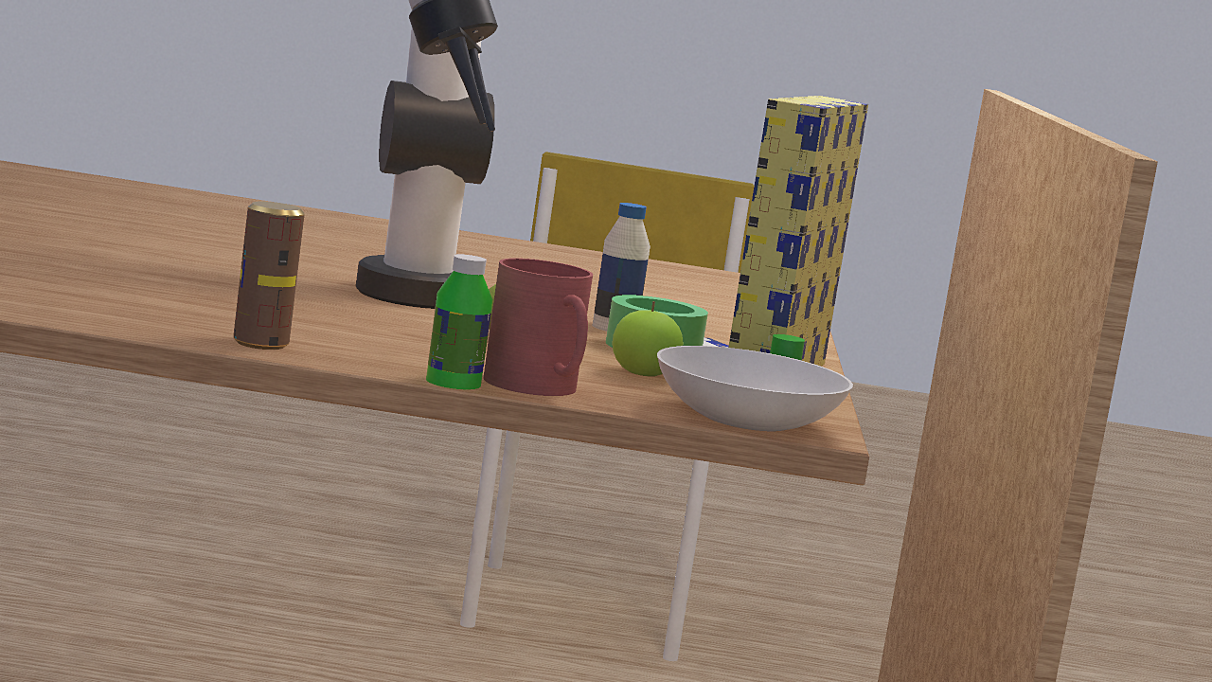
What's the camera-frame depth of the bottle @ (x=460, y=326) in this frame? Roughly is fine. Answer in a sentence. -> In this image, the depth of the bottle @ (x=460, y=326) is roughly 1.9 metres.
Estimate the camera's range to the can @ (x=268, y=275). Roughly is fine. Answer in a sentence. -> Seen from the camera, the can @ (x=268, y=275) lies at a depth of 1.9 metres.
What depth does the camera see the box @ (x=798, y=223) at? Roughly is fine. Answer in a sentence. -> The box @ (x=798, y=223) appears at a camera distance of 2.0 metres.
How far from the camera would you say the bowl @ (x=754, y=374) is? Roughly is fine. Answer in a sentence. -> The bowl @ (x=754, y=374) is at a depth of 2.0 metres.
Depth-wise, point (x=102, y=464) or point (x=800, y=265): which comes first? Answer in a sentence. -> Between point (x=102, y=464) and point (x=800, y=265), the lens is nearest to point (x=800, y=265).
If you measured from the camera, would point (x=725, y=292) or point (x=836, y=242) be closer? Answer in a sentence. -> Comparing point (x=725, y=292) and point (x=836, y=242), the smaller distance from the camera belongs to point (x=836, y=242).
